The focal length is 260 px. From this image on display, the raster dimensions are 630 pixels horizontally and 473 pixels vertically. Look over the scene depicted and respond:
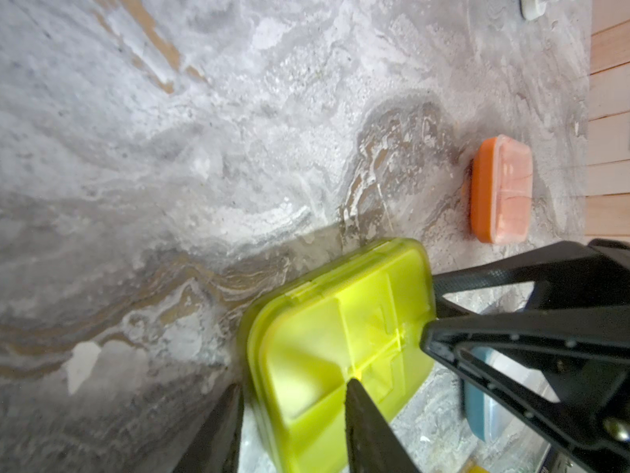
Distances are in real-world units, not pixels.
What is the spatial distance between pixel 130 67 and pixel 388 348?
0.13m

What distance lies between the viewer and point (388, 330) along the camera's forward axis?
0.11 m

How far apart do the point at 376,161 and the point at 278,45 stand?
6.6 cm

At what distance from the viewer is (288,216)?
10.6 cm

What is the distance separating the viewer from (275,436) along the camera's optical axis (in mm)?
85

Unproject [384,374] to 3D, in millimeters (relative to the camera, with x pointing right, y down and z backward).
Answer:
(28, 53, -110)

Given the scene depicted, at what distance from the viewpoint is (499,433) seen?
0.684 ft

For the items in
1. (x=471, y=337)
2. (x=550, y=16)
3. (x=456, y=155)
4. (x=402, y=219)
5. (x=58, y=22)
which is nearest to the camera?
(x=58, y=22)

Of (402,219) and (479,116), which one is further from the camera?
(479,116)

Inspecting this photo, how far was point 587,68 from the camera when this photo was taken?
402 millimetres

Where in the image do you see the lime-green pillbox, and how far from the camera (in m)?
[330, 327], 0.092 m

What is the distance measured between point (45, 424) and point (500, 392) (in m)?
0.16

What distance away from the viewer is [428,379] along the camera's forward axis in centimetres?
18.0

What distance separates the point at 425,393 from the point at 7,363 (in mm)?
202

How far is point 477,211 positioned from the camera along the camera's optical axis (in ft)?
0.64

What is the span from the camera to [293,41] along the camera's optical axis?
104mm

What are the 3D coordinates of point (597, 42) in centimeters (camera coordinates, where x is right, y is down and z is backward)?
(44.7, -28.9, -47.2)
